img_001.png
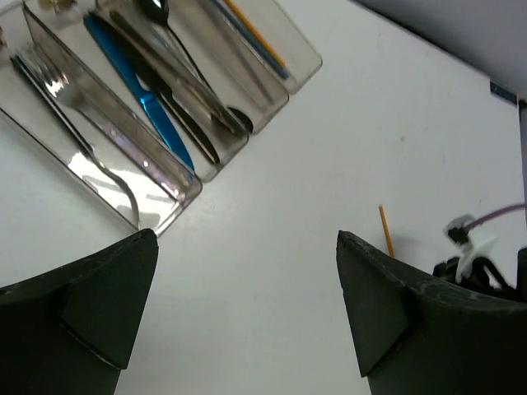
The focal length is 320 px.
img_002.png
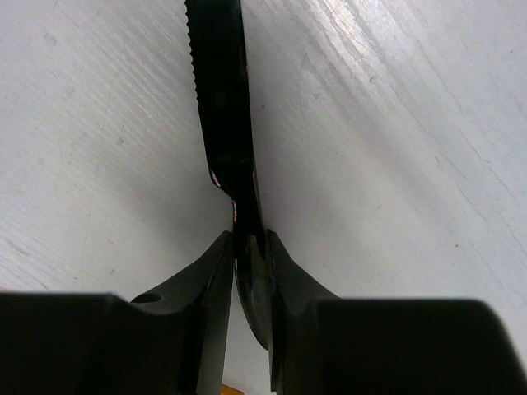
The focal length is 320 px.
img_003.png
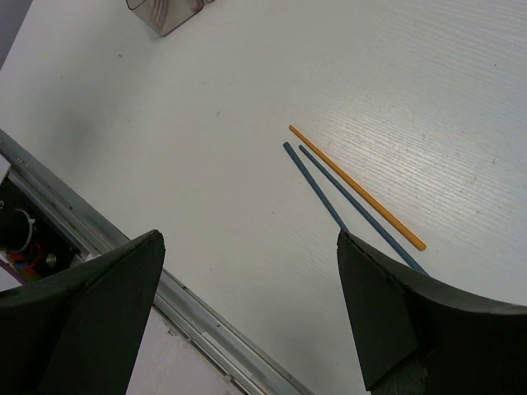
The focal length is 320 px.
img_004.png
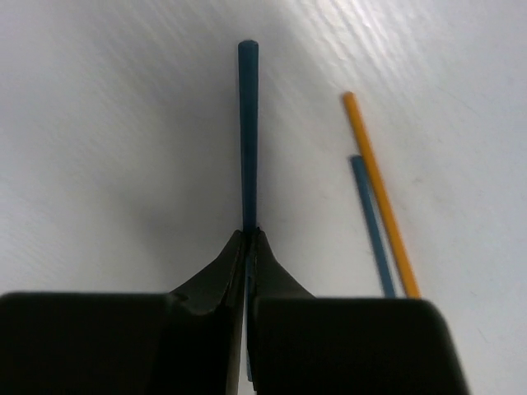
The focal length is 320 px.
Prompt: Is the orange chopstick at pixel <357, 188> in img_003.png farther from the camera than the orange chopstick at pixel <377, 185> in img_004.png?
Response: yes

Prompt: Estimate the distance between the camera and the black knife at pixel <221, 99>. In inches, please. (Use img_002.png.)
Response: 4.4

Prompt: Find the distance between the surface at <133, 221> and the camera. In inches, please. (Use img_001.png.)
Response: 13.8

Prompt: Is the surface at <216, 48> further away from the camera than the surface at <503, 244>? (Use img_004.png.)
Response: no

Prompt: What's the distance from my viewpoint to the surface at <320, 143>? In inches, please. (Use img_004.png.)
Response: 5.0

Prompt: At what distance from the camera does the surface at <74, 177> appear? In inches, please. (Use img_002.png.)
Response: 5.0

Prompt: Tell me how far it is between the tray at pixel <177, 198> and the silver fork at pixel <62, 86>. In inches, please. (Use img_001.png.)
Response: 6.5

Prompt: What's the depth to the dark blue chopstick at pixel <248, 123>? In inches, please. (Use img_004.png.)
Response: 4.8

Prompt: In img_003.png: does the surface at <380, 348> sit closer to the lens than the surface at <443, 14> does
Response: yes

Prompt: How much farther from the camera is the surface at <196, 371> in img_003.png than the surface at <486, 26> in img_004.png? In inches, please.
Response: 10.4

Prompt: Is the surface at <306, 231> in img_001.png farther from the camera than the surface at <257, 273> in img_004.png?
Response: yes

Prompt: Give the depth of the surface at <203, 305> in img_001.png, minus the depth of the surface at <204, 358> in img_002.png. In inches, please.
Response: 12.1

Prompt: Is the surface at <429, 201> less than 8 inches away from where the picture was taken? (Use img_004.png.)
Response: yes

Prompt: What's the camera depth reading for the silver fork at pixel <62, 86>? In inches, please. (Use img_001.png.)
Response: 13.1

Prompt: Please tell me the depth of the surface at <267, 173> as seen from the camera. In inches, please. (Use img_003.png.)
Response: 14.6

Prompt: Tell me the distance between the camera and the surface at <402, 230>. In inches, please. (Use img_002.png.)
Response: 5.3

